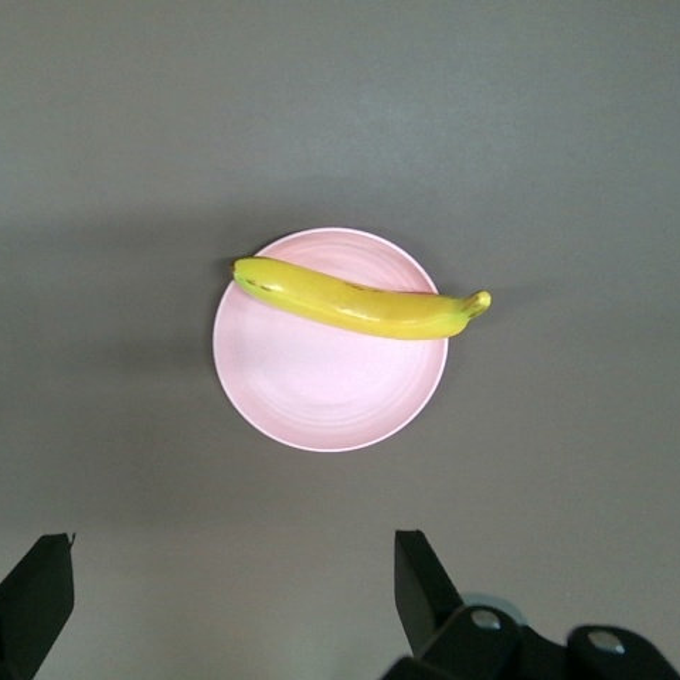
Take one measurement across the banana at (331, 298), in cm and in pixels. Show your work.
Physical span ≈ 17.9 cm
Edges: (237, 284), (471, 320)
Span in the image = √((471 − 237)² + (320 − 284)²) = 237 px
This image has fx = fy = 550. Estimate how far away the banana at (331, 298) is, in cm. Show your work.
Distance = focal length × physical span ÷ span in the image = 550 × 17.9 ÷ 237 = 41.5 cm
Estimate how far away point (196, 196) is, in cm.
45.9
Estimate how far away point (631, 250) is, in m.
0.454
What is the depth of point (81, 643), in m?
0.596
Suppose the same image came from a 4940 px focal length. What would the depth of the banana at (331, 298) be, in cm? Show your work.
Distance = focal length × physical span ÷ span in the image = 4940 × 17.9 ÷ 237 = 373.1 cm
